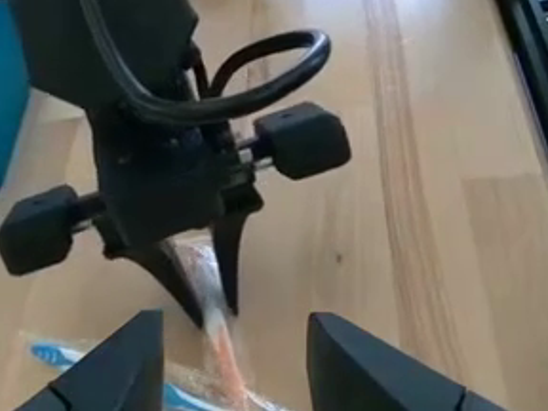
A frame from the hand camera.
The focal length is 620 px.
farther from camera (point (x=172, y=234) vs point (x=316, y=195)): Point (x=316, y=195).
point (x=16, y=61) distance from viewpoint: 51.8 cm.
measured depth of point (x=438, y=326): 34.3 cm.
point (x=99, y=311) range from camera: 37.8 cm.
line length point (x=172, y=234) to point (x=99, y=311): 13.3 cm.
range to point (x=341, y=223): 39.6 cm.
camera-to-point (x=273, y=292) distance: 37.0 cm.
